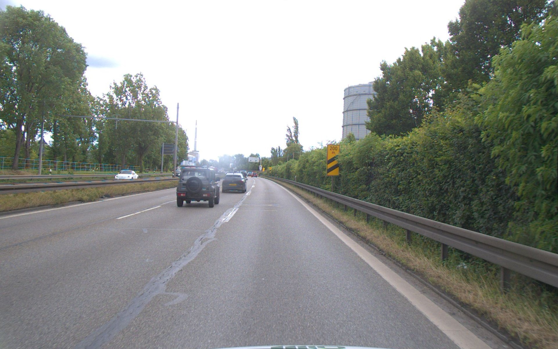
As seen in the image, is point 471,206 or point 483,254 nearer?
point 483,254

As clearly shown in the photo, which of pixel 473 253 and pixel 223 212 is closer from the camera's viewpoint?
pixel 473 253

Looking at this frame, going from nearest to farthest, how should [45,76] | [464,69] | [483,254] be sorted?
1. [483,254]
2. [464,69]
3. [45,76]

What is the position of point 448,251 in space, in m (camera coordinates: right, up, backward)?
(3.11, -1.43, -8.85)

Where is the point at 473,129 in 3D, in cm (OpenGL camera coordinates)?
(332, 71, -822)

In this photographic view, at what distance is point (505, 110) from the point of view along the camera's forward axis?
22.1ft

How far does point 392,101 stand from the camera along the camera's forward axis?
29394 mm

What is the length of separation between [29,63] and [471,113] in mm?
42100

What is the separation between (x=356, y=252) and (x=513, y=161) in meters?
4.27

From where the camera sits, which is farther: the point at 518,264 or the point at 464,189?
the point at 464,189

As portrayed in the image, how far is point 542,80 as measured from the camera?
16.7ft

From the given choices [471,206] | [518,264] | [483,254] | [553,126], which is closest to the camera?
[518,264]

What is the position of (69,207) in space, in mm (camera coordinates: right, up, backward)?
(-8655, -1393, -18945)

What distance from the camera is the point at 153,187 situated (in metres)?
34.8

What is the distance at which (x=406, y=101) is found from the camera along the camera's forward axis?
28.3m

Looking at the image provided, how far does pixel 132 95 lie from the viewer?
259 ft

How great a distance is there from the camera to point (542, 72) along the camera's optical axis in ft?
19.1

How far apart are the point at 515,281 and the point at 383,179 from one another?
348 inches

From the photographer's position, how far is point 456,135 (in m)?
8.82

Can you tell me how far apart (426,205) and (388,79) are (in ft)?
70.6

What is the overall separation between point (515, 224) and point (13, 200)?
1599 cm

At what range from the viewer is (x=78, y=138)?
72.1m

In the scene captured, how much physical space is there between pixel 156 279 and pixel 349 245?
16.3 ft
